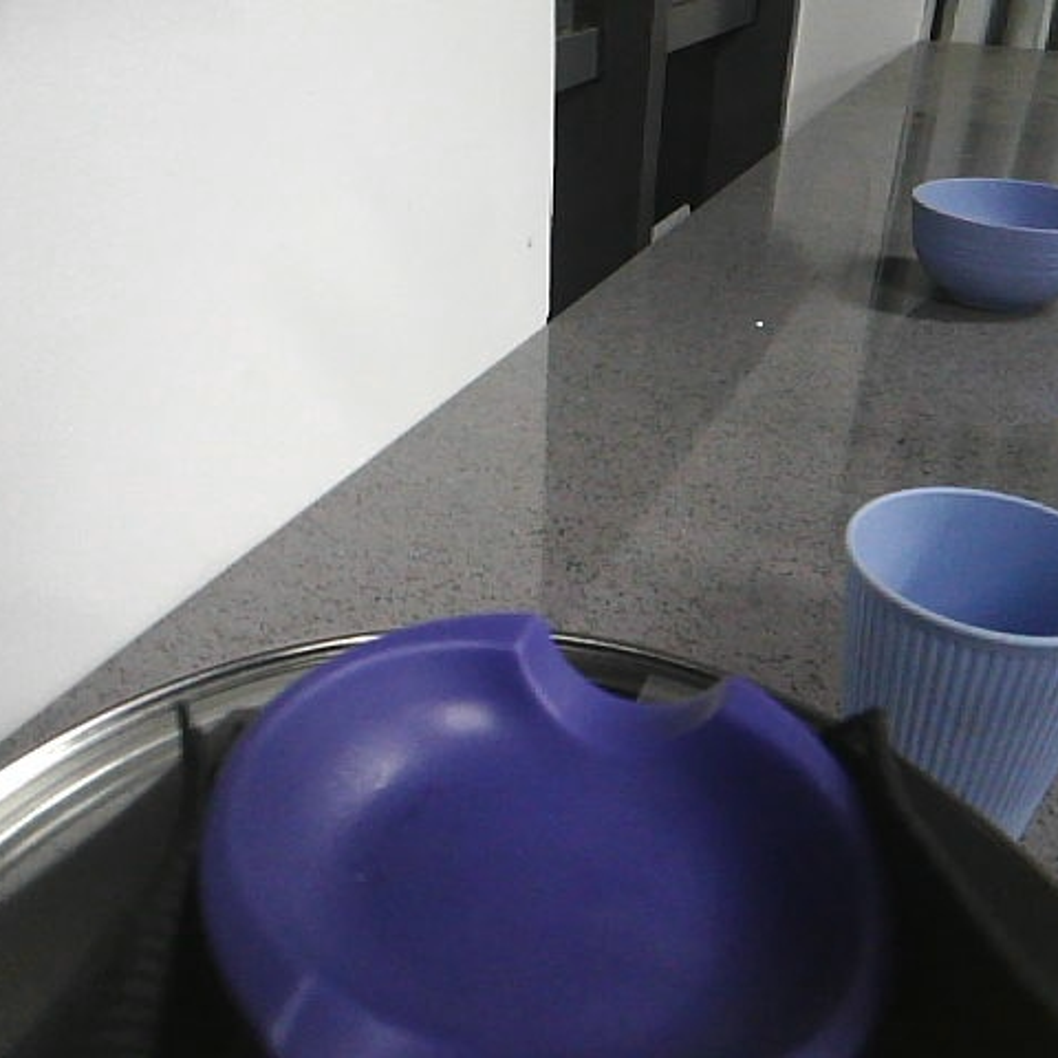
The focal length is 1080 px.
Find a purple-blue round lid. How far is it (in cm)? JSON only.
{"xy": [472, 854], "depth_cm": 9.0}
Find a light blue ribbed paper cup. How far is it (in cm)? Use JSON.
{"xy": [997, 607], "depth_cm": 35.3}
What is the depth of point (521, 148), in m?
0.657
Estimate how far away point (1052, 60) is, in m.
1.928
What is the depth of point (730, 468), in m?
0.581
